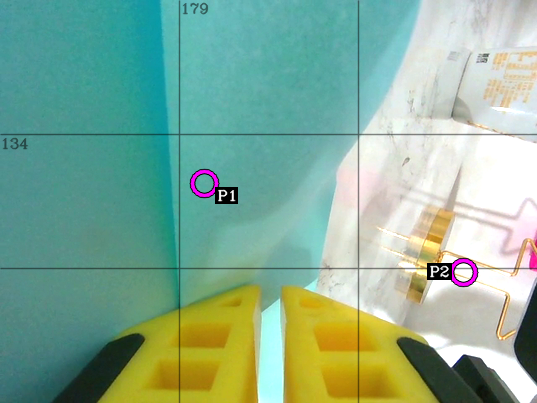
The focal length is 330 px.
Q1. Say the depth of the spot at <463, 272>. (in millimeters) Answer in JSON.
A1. {"answer_mm": 593}

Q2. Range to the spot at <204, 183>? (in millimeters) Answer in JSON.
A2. {"answer_mm": 68}

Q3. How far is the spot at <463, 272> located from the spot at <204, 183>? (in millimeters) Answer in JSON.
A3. {"answer_mm": 657}

